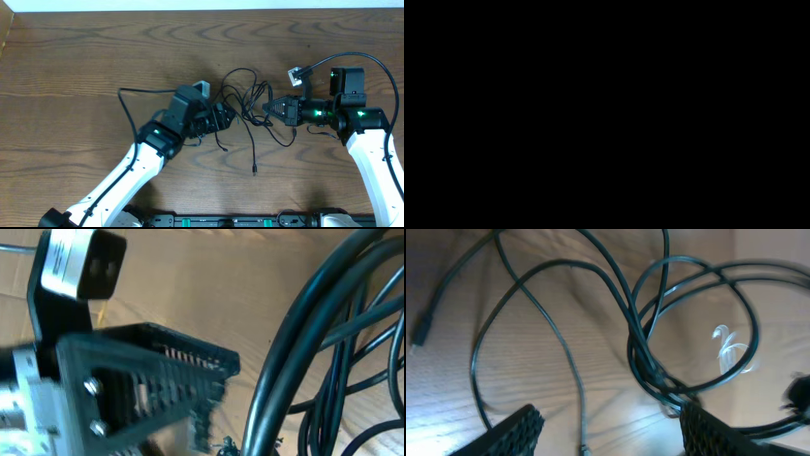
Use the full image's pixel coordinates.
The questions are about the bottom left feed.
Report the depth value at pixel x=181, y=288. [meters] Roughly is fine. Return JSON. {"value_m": 0.61}
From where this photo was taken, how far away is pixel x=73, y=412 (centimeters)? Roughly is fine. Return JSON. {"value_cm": 16}
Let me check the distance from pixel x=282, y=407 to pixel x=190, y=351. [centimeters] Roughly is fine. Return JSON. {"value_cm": 17}
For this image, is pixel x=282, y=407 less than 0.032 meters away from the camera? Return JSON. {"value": false}
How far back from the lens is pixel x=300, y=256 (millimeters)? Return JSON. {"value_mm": 382}
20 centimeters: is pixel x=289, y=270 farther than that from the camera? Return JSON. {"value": true}
